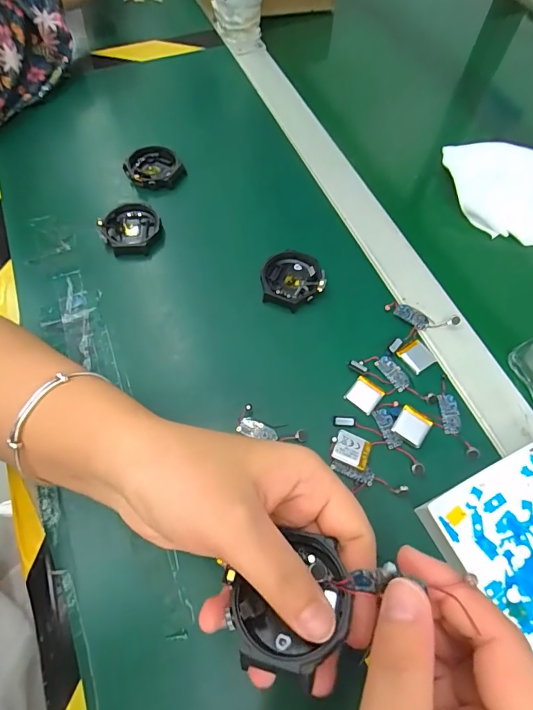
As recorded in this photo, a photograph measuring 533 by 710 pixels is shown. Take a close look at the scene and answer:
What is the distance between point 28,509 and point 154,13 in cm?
61.6

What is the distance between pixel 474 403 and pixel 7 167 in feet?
1.559

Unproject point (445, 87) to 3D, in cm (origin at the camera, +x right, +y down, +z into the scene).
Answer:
(48.5, -72.6, 109.6)

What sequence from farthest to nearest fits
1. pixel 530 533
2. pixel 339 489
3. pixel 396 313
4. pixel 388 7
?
1. pixel 388 7
2. pixel 396 313
3. pixel 530 533
4. pixel 339 489

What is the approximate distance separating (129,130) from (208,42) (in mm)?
153

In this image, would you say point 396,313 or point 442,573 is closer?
point 442,573

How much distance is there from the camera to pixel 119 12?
1.670 feet

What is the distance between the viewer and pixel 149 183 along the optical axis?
37.3 centimetres

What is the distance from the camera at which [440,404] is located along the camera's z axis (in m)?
0.286

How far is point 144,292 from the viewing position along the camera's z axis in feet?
1.079

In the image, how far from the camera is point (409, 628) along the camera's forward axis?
13.2cm

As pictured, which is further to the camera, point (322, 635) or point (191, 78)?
point (191, 78)

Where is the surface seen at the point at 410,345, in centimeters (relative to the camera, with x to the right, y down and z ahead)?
(10.8, -0.7, 30.4)

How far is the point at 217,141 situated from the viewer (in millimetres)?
486

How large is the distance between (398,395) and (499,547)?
0.109 metres

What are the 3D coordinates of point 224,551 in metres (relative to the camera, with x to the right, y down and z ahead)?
(-0.015, 0.071, 0.146)

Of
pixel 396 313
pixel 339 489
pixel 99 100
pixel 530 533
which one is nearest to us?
pixel 339 489

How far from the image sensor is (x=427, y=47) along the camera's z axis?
1016 millimetres

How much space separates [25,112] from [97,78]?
0.314 feet

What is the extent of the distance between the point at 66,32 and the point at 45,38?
23 millimetres

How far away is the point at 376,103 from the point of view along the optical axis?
1122 mm

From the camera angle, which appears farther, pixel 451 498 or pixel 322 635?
pixel 451 498

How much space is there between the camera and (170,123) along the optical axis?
1.606 ft
